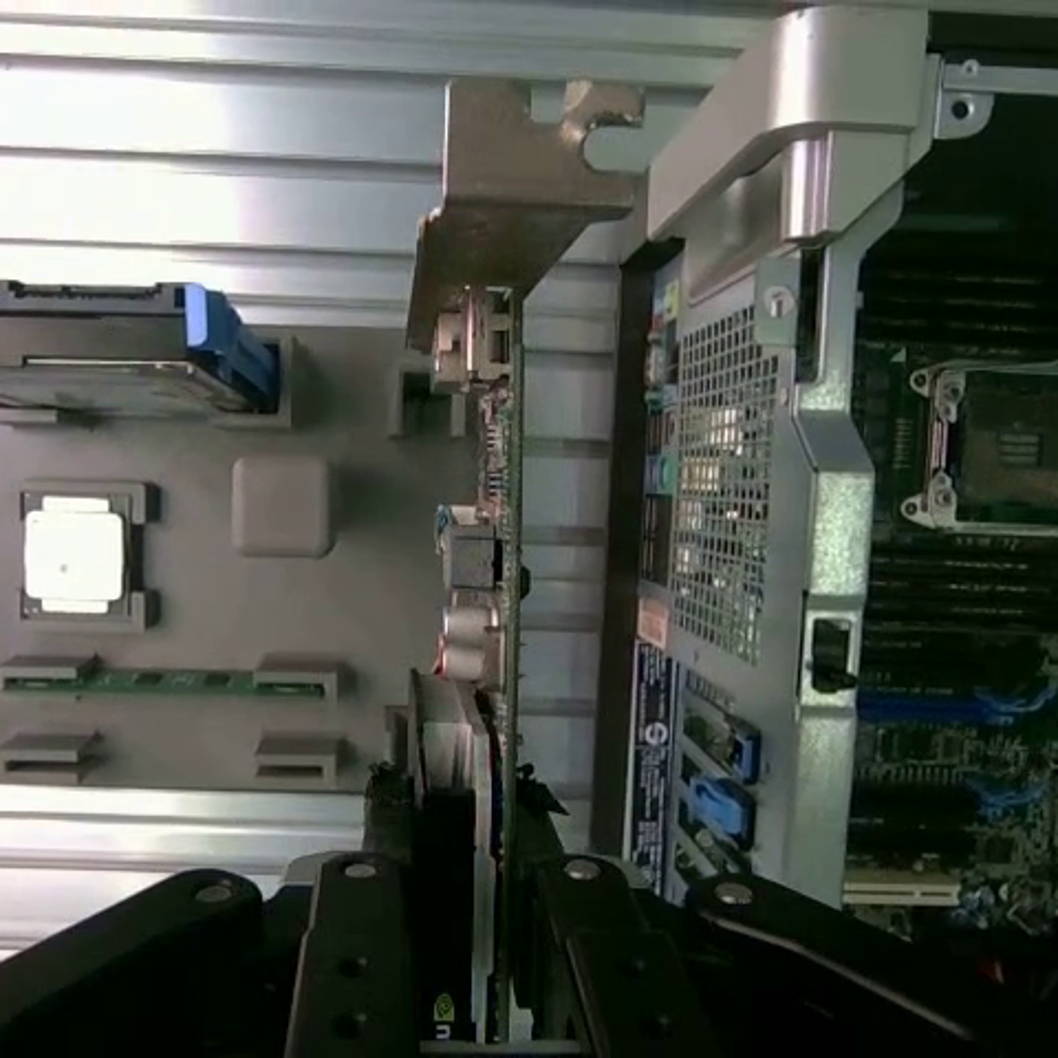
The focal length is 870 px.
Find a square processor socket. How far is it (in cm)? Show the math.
Pixel: (1021, 450)
Edges: (1011, 366), (1011, 532)
Size in pixels = 532 - 366 = 166 px
True size: about 7.3 cm
Distance = focal length * true size / size in pixels = 870 * 7.3 / 166 = 38.3 cm
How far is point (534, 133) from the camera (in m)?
0.107
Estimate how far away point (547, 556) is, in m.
0.398
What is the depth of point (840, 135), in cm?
22.4
